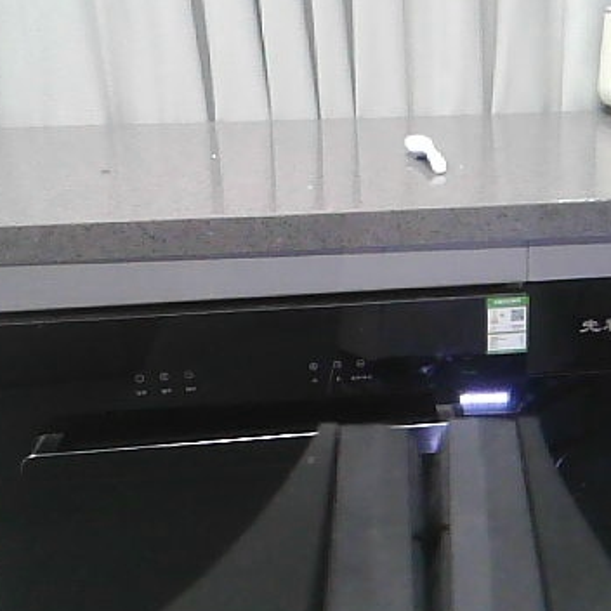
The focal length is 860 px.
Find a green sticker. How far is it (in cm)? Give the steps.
Location: (507, 320)
Edges: (507, 295), (507, 353)
Apparent size = 353 - 295 = 58 px
Physical size ≈ 6.5 cm
Depth = focal length × physical size / apparent size = 860 × 6.5 / 58 = 96.4 cm
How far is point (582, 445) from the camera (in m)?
0.979
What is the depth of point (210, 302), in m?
0.880
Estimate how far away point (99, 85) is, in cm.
143.3
